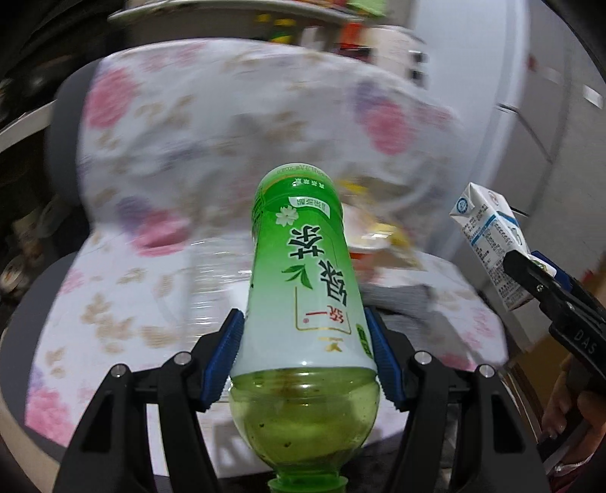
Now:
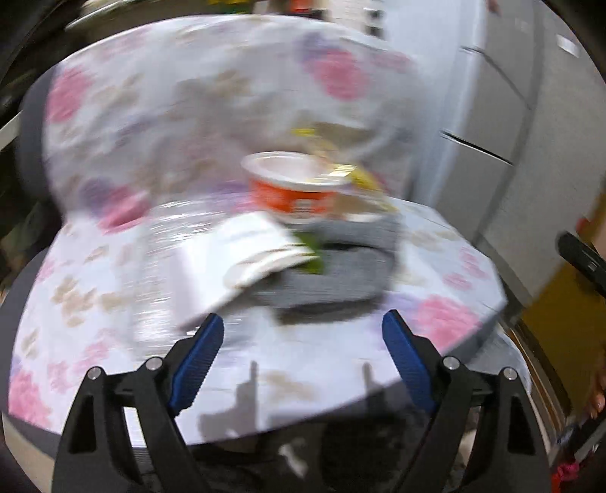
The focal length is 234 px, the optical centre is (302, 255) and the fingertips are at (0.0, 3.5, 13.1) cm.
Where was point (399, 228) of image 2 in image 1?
[427, 293]
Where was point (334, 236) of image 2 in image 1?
[378, 303]
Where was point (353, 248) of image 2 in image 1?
[394, 315]
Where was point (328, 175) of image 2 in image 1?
[372, 236]
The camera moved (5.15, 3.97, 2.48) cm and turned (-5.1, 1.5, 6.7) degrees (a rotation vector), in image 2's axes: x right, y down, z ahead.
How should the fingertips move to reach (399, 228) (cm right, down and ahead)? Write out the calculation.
Match in image 1: (427, 293)
Lens distortion: too large to triangulate
Estimated depth ≈ 22.7 cm
Right of the camera ≈ 10.1 cm
Down from the camera ≈ -2.8 cm
Offset = (right, down, depth) - fingertips = (10.1, -2.8, 22.7) - (0.0, 3.5, 13.1) = (10.1, -6.3, 9.6) cm
Is that point where the fingertips would close? no
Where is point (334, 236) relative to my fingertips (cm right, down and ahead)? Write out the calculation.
Match in image 1: (378, 303)
Lens distortion: too large to triangulate
Estimated depth ≈ 23.8 cm
Right of the camera = (x - centre x) × depth / focal length = (334 - 302) × 23.8 / 234 = 3.3 cm
Down from the camera = (y - centre y) × depth / focal length = (236 - 255) × 23.8 / 234 = -1.9 cm
Offset = (right, down, depth) - fingertips = (3.3, -1.9, 23.8) - (0.0, 3.5, 13.1) = (3.3, -5.4, 10.7) cm
Is that point where the fingertips would close? no
